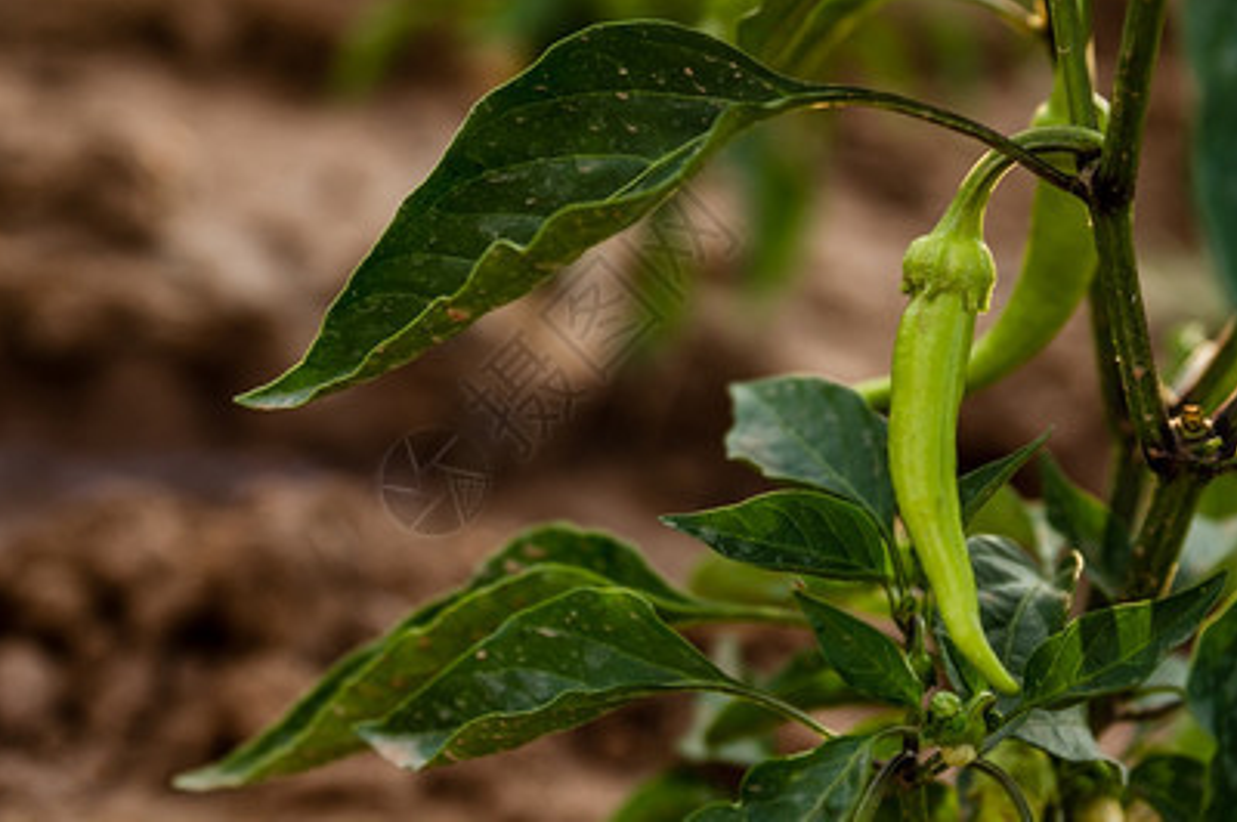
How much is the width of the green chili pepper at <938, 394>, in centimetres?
Approximately 1.5 cm.
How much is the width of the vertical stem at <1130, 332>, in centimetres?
Approximately 0.9 cm.
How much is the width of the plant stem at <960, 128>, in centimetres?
Approximately 0.3 cm.
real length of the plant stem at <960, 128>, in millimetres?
around 70 mm
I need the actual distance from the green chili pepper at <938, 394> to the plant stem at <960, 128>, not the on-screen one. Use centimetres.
Approximately 6.1 cm.
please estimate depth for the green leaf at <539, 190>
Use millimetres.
Estimated at 578 mm.
